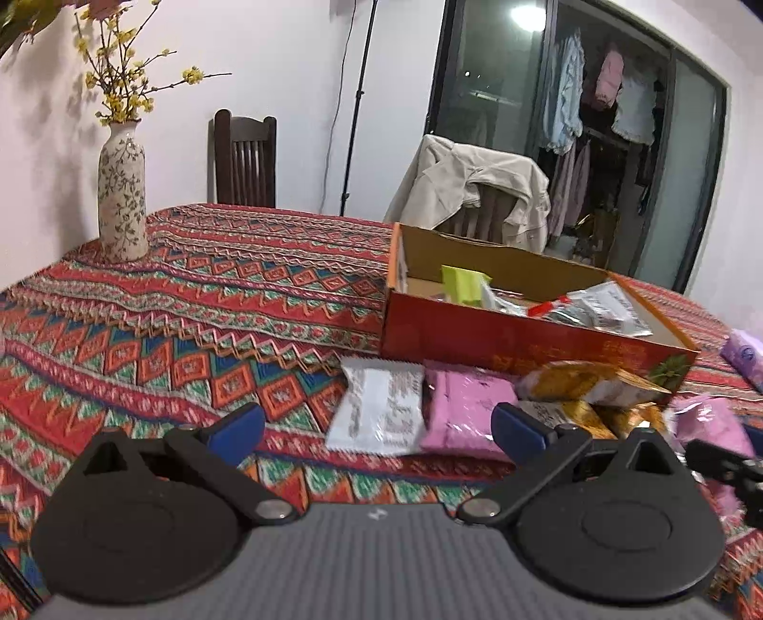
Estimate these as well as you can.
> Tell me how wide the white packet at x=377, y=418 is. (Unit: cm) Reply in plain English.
The white packet at x=377, y=418 is approximately 5.3 centimeters in width.
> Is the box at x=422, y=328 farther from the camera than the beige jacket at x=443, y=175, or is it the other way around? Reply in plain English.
Seen from the camera, of the box at x=422, y=328 and the beige jacket at x=443, y=175 the further one is the beige jacket.
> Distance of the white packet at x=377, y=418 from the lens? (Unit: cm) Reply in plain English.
The white packet at x=377, y=418 has a depth from the camera of 21.8 centimeters.
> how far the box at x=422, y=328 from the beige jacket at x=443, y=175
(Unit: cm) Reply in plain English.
Going straight from the box at x=422, y=328 to the beige jacket at x=443, y=175 covers 106.4 centimeters.
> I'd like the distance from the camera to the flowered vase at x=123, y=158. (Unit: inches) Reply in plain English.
The flowered vase at x=123, y=158 sits 13.1 inches from the camera.
